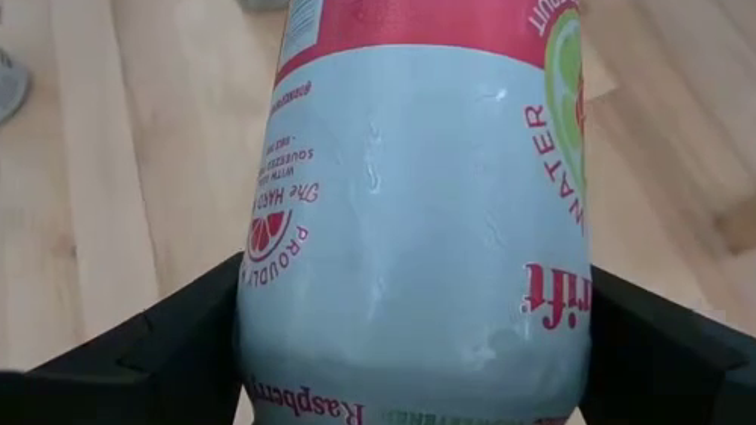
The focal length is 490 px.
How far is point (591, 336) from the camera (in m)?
0.083
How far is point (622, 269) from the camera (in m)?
0.230
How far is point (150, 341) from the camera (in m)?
0.066
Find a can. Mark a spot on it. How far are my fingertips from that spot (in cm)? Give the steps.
Where the fingertips would meet: pixel (407, 267), depth ≈ 10.9 cm
Can: pixel (415, 274), depth ≈ 6.8 cm
Forward = object depth - fingertip depth = 6.8 - 10.9 = -4.1 cm
Right of the fingertips ≈ -0.3 cm
Down from the fingertips ≈ -0.6 cm
Distance = √(forward² + right² + down²) = √((-4.1)² + (-0.3)² + (-0.6)²) = 4.2 cm
